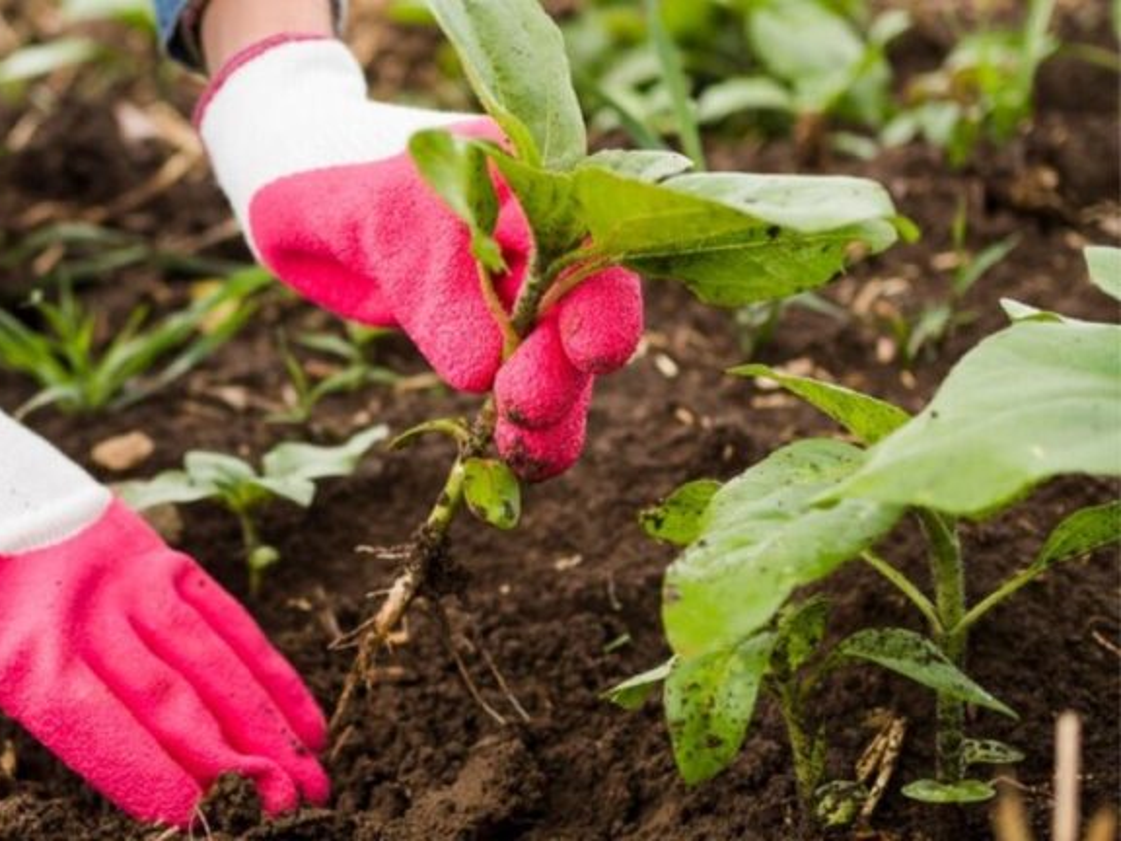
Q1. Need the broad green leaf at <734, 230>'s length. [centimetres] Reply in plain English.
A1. Measured end to end, the broad green leaf at <734, 230> is approximately 8.6 cm.

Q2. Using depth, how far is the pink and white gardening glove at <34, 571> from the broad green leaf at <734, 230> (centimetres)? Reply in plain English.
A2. From the pink and white gardening glove at <34, 571> to the broad green leaf at <734, 230> it is 28.9 cm.

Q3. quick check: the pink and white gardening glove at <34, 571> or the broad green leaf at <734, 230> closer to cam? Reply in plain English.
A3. Between the pink and white gardening glove at <34, 571> and the broad green leaf at <734, 230>, the lens is nearest to the broad green leaf.

